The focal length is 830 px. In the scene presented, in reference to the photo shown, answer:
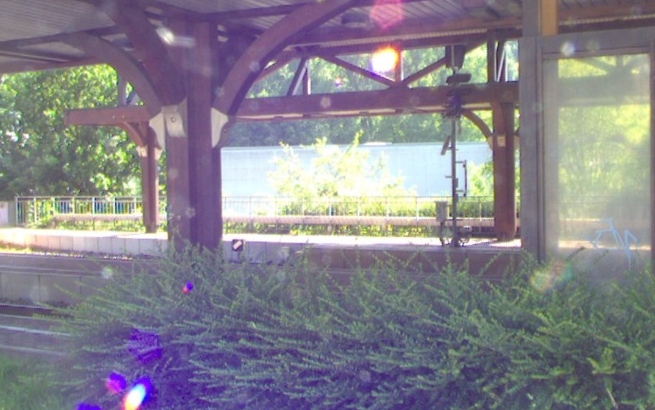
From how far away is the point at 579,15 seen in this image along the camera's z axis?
720 cm

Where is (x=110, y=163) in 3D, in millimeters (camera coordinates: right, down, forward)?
(-8063, -1503, 30211)

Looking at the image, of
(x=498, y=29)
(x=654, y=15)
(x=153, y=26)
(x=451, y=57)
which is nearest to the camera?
(x=153, y=26)

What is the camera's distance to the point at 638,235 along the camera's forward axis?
20.8m

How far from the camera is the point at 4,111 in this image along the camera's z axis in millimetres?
34454

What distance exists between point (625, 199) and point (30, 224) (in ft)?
58.5

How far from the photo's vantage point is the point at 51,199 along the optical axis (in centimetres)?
2622

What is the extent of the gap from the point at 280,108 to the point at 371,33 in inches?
494

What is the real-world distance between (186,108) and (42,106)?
26451 millimetres

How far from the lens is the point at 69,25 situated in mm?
7128

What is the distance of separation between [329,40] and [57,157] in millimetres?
24615

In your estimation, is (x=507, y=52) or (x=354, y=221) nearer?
(x=507, y=52)

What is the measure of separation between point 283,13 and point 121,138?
76.6 feet

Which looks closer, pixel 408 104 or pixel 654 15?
pixel 654 15

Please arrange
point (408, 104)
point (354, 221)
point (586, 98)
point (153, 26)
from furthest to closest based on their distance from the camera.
1. point (354, 221)
2. point (408, 104)
3. point (153, 26)
4. point (586, 98)

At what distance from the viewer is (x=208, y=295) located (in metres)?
4.44

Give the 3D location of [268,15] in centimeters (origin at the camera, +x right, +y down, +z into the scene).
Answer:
(-51, -156, 708)

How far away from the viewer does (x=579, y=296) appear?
13.6 feet

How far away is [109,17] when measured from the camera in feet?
22.5

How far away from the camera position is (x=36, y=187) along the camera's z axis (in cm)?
3191

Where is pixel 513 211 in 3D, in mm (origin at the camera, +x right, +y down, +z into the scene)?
(4242, 123, 19629)

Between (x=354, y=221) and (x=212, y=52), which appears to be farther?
(x=354, y=221)

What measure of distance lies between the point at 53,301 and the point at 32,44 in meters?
7.60
